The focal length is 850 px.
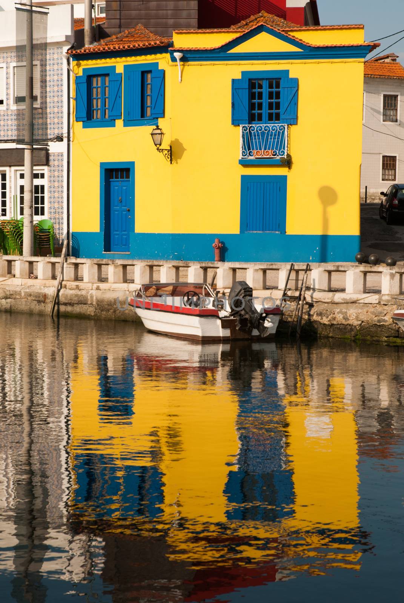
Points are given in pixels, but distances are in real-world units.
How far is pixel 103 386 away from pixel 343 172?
42.6 ft

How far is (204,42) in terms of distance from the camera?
83.0 ft

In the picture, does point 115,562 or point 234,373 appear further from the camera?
point 234,373

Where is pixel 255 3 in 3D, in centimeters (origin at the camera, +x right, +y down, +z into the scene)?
(190, -1058, 3033)

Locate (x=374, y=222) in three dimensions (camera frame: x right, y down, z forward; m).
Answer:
(6.43, -2.96, 31.84)

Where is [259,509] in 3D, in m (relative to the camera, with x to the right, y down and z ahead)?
(0.55, 1.99, 8.16)

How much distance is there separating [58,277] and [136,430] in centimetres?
1229

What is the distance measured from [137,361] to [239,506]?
8.64 m

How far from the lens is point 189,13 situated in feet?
89.8

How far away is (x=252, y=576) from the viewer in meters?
6.74

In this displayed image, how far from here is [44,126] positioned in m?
27.5

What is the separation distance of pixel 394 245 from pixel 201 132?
7.48m

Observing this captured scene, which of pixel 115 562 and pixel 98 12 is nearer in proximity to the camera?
pixel 115 562

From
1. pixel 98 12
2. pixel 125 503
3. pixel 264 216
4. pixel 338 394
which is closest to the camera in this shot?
pixel 125 503

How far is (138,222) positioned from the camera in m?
26.7

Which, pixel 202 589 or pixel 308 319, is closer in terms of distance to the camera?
pixel 202 589

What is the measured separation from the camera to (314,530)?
25.0 ft

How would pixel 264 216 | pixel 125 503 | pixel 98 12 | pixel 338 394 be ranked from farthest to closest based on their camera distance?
pixel 98 12
pixel 264 216
pixel 338 394
pixel 125 503

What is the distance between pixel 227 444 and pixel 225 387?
3626 millimetres

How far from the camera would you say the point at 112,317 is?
22.1 m

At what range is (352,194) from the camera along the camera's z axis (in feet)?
81.1

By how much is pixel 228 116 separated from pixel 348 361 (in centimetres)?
1118

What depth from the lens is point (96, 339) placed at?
19328mm
